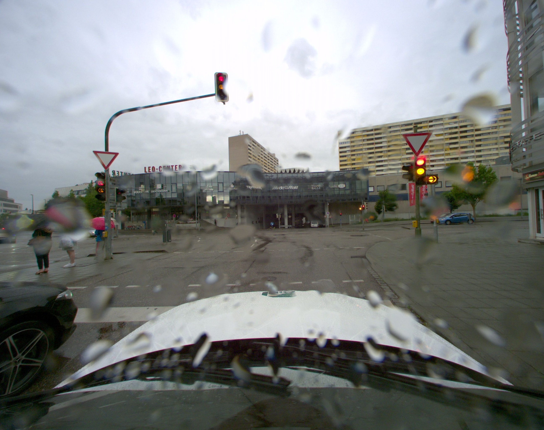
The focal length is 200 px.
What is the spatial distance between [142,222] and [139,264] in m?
47.5

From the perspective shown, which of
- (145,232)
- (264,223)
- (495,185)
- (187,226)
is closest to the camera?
(495,185)

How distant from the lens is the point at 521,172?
9.23 m

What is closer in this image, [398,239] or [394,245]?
[394,245]

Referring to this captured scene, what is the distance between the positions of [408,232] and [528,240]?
24.8 ft

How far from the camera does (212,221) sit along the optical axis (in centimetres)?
4799

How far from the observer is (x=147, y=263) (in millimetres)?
7216

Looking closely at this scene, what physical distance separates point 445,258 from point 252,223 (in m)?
48.3

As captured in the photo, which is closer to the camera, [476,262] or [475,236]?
[476,262]

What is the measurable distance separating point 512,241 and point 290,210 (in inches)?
1957

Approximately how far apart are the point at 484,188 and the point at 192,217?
54.7m

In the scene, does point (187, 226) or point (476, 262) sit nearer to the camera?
point (476, 262)

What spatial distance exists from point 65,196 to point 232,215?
5999 centimetres

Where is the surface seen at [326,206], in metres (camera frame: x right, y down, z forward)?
(12.40, -1.75, 50.26)

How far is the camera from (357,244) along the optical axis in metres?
10.5

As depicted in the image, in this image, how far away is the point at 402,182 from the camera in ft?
163

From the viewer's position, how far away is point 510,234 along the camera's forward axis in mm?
12020

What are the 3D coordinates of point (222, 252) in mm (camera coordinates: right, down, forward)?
(-2421, 1735, 9259)

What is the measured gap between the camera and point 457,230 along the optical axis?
55.0 ft

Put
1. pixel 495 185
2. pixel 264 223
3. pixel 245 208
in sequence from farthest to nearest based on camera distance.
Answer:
1. pixel 264 223
2. pixel 245 208
3. pixel 495 185

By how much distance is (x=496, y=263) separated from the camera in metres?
5.59

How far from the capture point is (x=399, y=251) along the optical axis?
795cm

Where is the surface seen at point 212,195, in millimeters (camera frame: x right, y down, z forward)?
(-13415, -3716, 43202)
